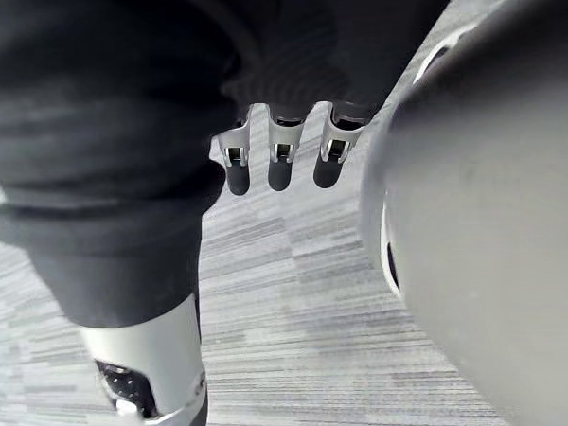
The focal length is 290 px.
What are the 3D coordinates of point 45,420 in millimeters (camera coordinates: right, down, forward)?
(-915, 800, 1028)

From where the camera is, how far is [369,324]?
21.14 inches

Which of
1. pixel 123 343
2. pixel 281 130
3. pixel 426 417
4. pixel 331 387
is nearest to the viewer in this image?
pixel 123 343

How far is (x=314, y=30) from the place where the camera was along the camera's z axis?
0.07m

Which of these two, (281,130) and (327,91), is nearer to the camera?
(327,91)

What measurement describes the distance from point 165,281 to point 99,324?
0.02 metres

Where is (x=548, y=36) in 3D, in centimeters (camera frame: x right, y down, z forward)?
(5.9, -4.0, 6.7)

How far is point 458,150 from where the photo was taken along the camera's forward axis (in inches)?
3.23

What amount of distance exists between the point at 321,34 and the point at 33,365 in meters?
1.59

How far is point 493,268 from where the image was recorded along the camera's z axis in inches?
2.94

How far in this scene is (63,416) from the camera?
3.183 ft

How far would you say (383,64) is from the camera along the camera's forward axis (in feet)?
0.28

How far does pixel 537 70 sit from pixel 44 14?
0.09m

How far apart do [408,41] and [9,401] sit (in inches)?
74.61

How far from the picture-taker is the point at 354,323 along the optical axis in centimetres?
54.9

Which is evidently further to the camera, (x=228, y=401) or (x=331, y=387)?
(x=228, y=401)

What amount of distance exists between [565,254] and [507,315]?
0.02 metres

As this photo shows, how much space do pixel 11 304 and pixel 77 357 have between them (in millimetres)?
582

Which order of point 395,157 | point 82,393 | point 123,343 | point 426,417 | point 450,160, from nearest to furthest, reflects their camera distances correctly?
1. point 123,343
2. point 450,160
3. point 395,157
4. point 426,417
5. point 82,393

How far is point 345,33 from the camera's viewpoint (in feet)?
0.22

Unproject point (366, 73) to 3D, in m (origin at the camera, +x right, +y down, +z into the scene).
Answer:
(0.024, -0.040, 0.085)

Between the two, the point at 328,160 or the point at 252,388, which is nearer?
the point at 328,160

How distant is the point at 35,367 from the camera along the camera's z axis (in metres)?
1.09
